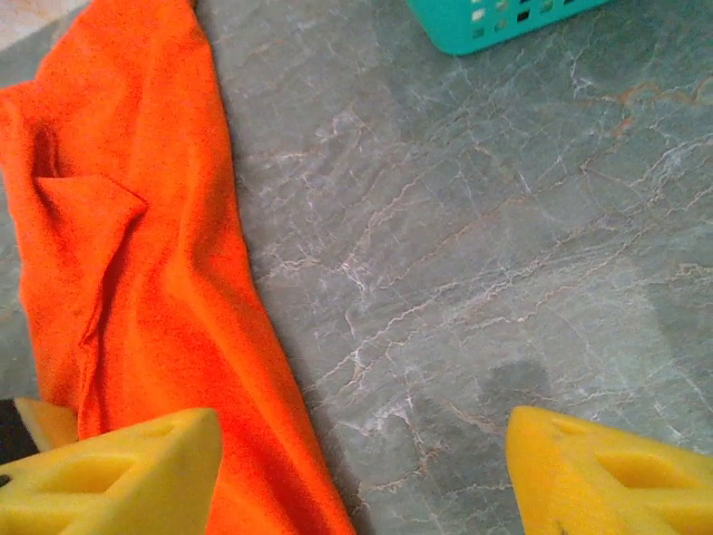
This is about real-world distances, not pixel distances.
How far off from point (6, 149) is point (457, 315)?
322 millimetres

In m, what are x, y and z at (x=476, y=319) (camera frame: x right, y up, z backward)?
(0.051, -0.025, -0.193)

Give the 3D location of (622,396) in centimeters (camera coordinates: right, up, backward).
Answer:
(10.2, -5.1, -16.8)

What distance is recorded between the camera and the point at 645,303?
174mm

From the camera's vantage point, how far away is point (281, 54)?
0.272 meters

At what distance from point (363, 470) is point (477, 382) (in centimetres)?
6.3

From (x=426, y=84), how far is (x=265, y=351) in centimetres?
16.2

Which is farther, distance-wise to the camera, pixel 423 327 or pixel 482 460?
pixel 423 327

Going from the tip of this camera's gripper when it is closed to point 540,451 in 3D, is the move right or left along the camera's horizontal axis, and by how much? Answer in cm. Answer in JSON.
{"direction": "right", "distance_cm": 3.2}

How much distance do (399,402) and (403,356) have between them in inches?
0.81

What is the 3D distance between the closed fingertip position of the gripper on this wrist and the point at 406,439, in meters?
0.105

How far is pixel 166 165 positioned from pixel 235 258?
0.081 meters

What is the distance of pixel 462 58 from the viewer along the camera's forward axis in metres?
0.230

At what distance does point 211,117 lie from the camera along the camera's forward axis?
0.263 m

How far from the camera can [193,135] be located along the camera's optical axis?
256 millimetres

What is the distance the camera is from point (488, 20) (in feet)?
0.653

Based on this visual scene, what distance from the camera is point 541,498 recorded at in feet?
0.253

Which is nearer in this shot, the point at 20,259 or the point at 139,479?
the point at 139,479

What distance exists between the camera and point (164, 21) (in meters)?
0.292

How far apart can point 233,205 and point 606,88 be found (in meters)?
0.199

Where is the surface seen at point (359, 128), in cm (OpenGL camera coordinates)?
(-0.1, 7.4, -23.9)

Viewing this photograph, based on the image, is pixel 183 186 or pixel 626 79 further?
pixel 183 186

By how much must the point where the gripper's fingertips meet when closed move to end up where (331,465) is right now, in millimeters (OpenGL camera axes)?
(-14, -55, -102)

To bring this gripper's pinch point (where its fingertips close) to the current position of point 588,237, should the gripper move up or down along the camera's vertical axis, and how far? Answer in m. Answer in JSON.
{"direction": "up", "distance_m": 0.046}

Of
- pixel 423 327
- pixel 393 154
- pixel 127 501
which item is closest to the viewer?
pixel 127 501

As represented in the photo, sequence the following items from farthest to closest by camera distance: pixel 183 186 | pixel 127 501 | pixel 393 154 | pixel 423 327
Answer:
pixel 183 186
pixel 393 154
pixel 423 327
pixel 127 501

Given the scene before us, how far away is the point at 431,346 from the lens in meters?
0.195
